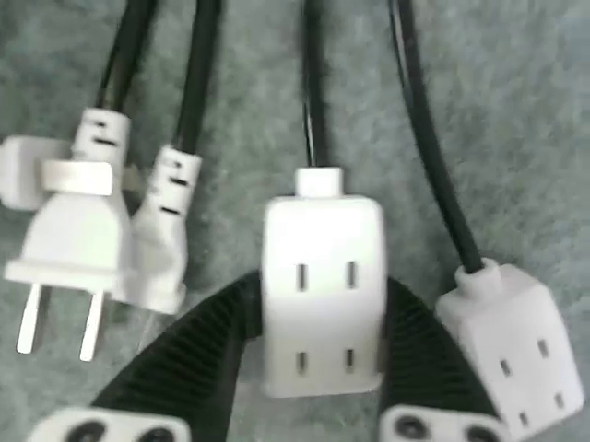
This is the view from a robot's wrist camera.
Give me the longest visible dimension of the outlet socket. (Unit: mm) Answer in a sentence.
Answer: The longest measurement of the outlet socket is around 59 mm.
How wide is the outlet socket, so I know how far to open the claw? (Unit: mm) Answer in a sentence.
Answer: The real-world width of the outlet socket is close to 31 mm.
The loose plug — depth? (Unit: mm) Answer in a sentence.
Answer: From the look of it, the loose plug is 84 mm from the camera.
What's the depth of the outlet socket in this frame? (Unit: mm) Answer in a sentence.
Answer: Seen from the camera, the outlet socket lies at a depth of 102 mm.
